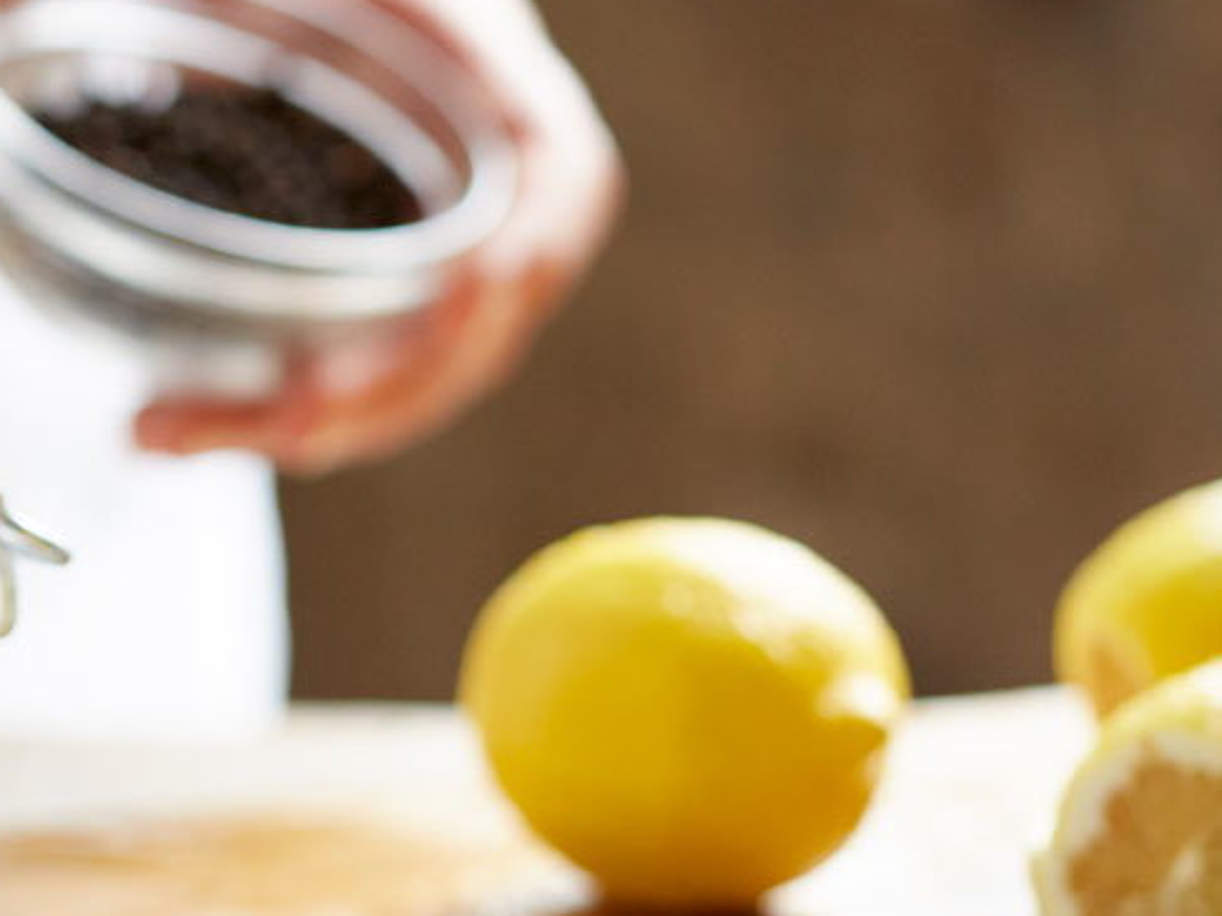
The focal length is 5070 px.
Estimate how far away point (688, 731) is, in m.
0.829
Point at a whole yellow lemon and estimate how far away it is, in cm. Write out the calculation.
Location: (686, 708)
Edge pixels: (462, 666), (884, 746)
Span in the image = sqrt((884 - 462)^2 + (746 - 666)^2) = 430 px
True span: about 7.1 cm
Distance = focal length * true span / span in the image = 5070 * 7.1 / 430 = 83.7 cm
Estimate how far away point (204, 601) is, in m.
1.103
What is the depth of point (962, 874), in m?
0.877
